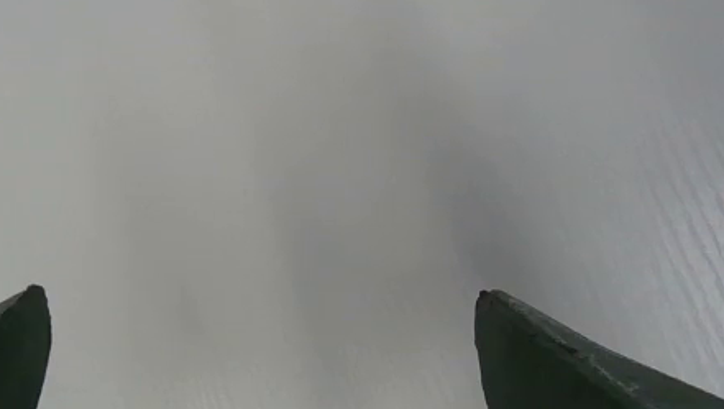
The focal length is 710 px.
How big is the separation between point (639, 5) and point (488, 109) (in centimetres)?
5.1

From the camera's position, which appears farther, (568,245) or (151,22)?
(151,22)

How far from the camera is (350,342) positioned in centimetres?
23.2

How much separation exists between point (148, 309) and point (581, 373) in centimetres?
18.8

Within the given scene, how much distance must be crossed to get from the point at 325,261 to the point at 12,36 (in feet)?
0.559

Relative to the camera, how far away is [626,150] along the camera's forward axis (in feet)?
0.704

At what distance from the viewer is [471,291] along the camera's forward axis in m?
0.223

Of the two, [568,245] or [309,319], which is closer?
[568,245]

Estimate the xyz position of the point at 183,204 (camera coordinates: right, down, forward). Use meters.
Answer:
(-0.066, 0.000, 0.255)

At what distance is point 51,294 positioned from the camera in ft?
0.878

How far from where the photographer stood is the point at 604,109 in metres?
0.217

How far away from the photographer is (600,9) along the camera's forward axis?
0.220m

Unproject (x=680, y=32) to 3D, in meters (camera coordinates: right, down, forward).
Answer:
(0.090, -0.049, 0.214)

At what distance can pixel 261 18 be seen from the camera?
0.253 m

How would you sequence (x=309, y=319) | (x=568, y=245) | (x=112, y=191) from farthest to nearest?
(x=112, y=191) → (x=309, y=319) → (x=568, y=245)

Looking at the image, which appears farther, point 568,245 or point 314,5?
point 314,5

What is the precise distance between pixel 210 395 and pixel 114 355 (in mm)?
43

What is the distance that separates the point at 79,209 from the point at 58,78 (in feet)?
0.183

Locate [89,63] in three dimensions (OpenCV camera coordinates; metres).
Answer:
(-0.109, -0.056, 0.273)

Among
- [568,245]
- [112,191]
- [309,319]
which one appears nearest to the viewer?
[568,245]

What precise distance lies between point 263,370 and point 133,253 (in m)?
0.067

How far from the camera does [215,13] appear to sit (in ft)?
0.848

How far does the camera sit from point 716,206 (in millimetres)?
206
